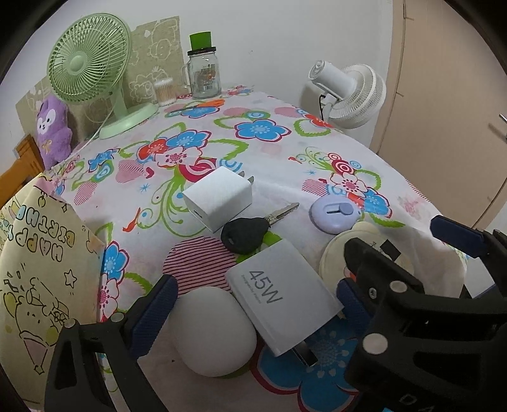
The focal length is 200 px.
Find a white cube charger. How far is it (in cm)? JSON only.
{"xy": [222, 193], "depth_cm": 14.8}
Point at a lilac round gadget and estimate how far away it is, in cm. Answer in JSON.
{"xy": [333, 213], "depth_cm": 15.1}
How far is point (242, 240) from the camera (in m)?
0.144
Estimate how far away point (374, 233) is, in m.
0.138
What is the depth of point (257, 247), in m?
0.144
